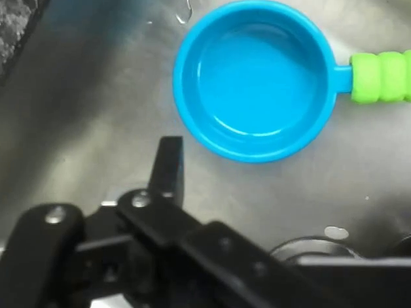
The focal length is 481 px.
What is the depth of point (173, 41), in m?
0.384
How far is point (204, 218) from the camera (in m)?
0.398
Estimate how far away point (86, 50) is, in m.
0.377
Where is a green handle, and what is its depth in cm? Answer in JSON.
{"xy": [392, 76], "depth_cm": 32.0}
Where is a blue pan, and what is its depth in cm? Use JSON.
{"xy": [256, 82], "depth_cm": 37.8}
